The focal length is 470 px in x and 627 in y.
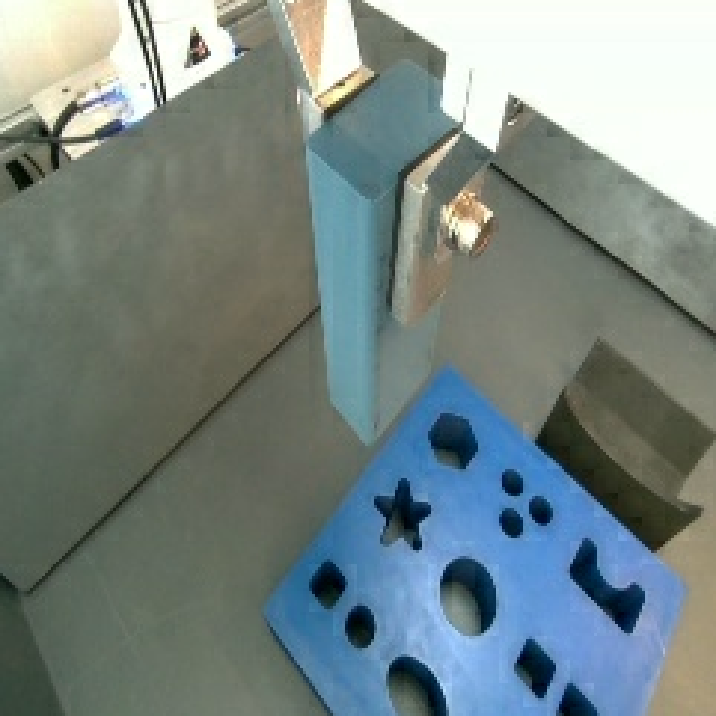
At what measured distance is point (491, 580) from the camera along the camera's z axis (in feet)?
1.162

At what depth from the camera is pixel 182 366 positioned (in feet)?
1.433

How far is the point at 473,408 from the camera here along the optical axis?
16.49 inches

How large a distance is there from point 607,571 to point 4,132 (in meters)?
0.854

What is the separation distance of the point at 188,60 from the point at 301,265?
280 millimetres

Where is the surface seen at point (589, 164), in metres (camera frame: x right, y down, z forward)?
(0.287, -0.179, 0.577)

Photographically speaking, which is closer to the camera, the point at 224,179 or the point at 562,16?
the point at 562,16

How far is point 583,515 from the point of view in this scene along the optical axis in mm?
377

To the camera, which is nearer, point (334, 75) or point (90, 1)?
point (334, 75)

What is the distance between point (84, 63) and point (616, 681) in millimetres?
918

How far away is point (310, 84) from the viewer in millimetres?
126

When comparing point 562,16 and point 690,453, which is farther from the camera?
point 690,453

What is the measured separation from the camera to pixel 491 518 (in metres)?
0.374

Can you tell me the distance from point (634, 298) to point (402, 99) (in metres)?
0.521

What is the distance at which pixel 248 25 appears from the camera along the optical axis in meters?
0.843

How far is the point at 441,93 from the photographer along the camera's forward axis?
0.435 ft

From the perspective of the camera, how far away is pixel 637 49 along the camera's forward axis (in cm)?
6.4

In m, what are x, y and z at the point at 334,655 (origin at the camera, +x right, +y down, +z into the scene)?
(-0.017, 0.156, 0.326)

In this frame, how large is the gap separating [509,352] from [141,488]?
0.388 metres

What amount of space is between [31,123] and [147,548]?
0.568 meters

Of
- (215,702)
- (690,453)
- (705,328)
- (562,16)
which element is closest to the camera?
(562,16)

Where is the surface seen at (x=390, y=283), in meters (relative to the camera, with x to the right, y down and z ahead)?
(0.010, -0.017, 0.141)

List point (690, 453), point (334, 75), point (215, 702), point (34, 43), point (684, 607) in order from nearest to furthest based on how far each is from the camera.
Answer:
point (334, 75) < point (215, 702) < point (684, 607) < point (690, 453) < point (34, 43)
